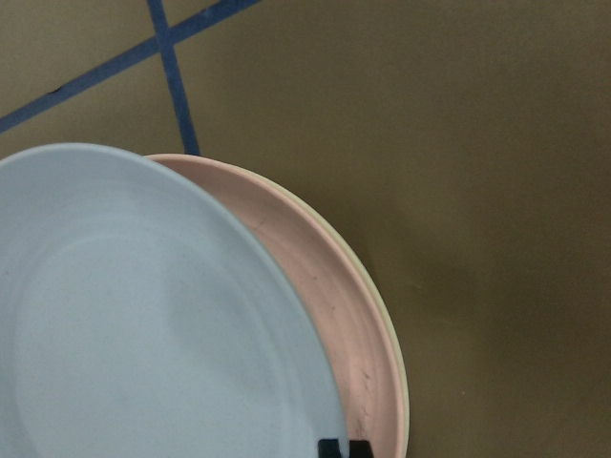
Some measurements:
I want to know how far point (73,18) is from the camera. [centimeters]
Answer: Its depth is about 27.4 cm.
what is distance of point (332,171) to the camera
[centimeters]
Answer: 21.6 cm from the camera.
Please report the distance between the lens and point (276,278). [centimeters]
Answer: Roughly 16.8 cm from the viewpoint.
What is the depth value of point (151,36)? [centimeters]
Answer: Around 25.2 cm.
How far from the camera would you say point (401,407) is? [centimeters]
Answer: Close to 17.7 cm.
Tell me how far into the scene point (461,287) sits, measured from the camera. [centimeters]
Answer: Looks like 19.8 cm.
